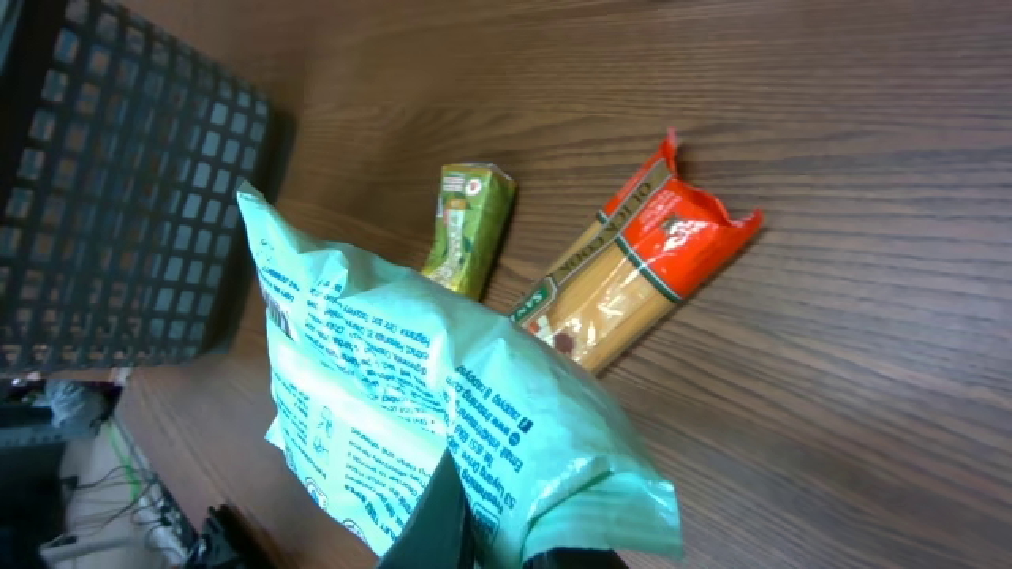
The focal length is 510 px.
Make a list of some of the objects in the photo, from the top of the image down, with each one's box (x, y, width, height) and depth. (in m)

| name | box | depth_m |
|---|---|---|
| dark gray plastic basket | [0, 0, 289, 371] | 0.506 |
| red pasta packet | [511, 130, 253, 241] | 0.295 |
| green juice box | [421, 163, 96, 137] | 0.392 |

